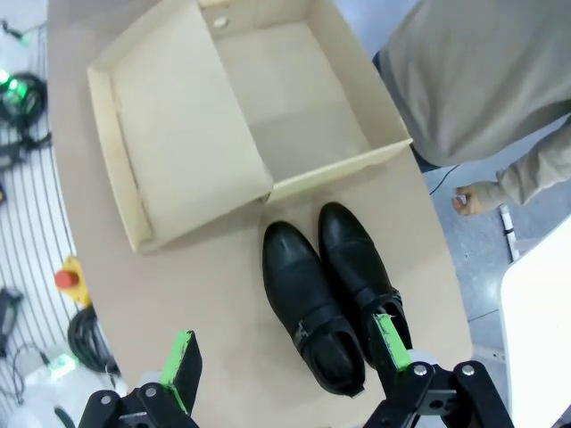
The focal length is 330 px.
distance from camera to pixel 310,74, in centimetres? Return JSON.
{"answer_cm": 49.7}
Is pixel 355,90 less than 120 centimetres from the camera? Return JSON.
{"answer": true}
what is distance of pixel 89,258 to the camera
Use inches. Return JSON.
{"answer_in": 18.4}
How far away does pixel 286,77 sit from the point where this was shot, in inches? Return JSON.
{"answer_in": 19.6}
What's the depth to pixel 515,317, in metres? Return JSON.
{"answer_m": 0.448}
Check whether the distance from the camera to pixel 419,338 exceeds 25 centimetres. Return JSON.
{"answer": true}
